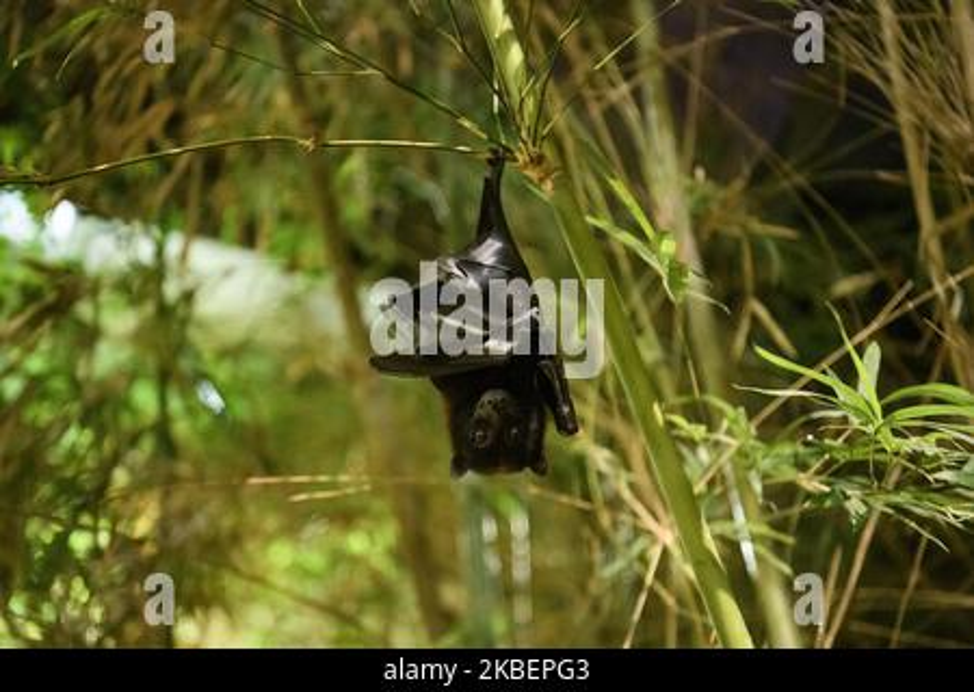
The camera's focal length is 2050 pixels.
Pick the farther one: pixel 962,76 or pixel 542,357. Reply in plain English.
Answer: It's pixel 962,76.
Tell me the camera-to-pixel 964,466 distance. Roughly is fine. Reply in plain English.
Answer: 1.6 meters or so.
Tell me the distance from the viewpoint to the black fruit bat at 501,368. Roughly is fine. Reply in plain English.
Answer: Maybe 1.6 meters.
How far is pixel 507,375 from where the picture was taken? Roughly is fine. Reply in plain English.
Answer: The depth is 1.6 meters.
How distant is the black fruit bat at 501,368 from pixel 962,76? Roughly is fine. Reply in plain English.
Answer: roughly 0.6 meters
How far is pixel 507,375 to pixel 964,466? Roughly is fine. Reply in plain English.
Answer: Somewhere around 0.4 meters.
